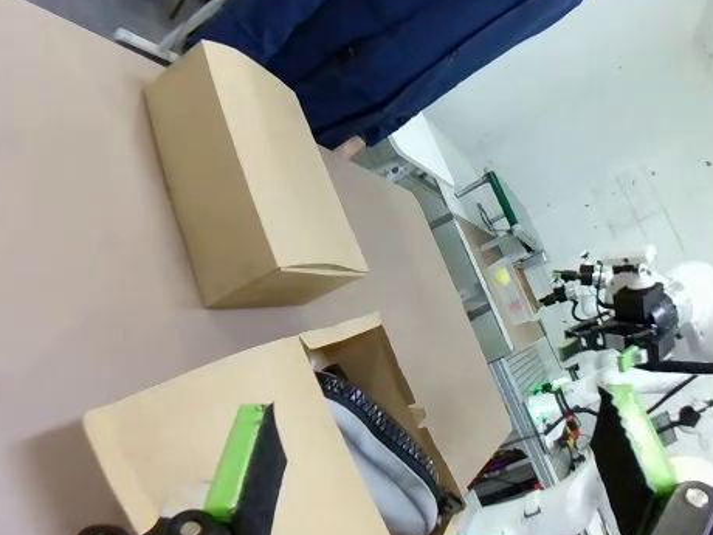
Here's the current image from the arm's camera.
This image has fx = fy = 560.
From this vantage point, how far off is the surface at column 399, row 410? That's 0.597 m.
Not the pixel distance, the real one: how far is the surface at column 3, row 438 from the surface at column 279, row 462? Around 0.231 m.
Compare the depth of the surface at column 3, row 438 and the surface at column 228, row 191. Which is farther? Probably the surface at column 228, row 191.
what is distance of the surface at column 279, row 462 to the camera Estimated at 0.135 m.
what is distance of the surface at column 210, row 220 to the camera Somewhere near 0.475 m.
